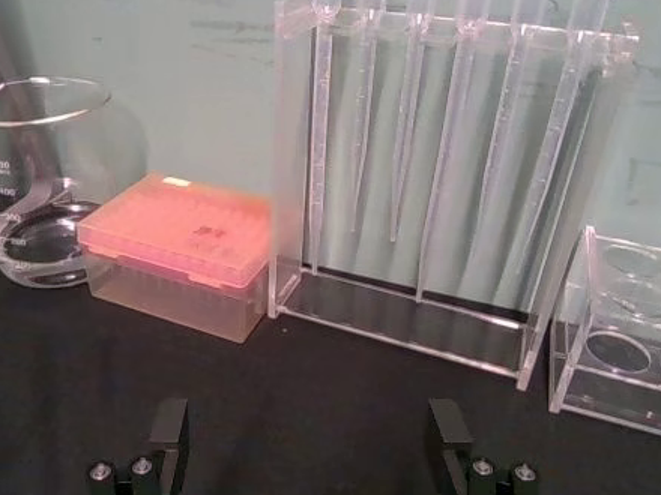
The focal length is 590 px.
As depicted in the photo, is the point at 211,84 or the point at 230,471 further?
the point at 211,84

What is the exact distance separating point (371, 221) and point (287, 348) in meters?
0.102

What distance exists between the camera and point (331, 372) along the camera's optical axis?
1.091ft

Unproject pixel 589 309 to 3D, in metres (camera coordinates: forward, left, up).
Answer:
(0.298, -0.125, -0.030)

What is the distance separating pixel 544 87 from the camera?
31.7cm

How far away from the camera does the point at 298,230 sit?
388 mm

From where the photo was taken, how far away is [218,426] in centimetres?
29.5

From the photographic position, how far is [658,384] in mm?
305

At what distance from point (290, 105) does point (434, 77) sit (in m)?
0.081

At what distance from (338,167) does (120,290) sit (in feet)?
0.516

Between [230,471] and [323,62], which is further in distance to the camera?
[323,62]

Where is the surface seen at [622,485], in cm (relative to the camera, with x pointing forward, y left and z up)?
(28.5, -13.4, -10.9)

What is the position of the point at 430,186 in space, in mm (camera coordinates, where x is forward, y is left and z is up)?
(365, -60, 37)

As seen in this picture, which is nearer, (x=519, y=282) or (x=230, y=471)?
(x=230, y=471)

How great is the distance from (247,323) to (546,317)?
166mm

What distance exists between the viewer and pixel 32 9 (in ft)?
1.281

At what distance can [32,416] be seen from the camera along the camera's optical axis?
289 millimetres

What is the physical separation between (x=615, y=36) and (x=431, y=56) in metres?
0.089

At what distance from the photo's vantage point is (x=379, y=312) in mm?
380

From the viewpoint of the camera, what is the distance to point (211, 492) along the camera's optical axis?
10.38 inches
